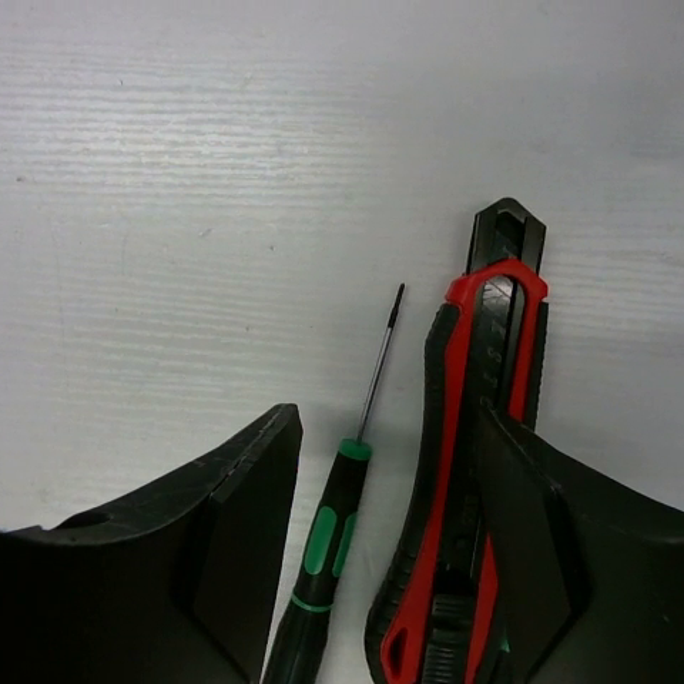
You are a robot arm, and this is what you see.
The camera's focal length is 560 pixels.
Q: Starting at the middle of the photo, does the path to the red knife seen at (465, 429) head towards or away from the left border?
(A) towards
(B) away from
A: B
Q: To reach the red knife seen at (465, 429) starting at the thin screwdriver seen at (322, 547), which would be the wrong way to move in the image, right or left?
(A) left
(B) right
A: A
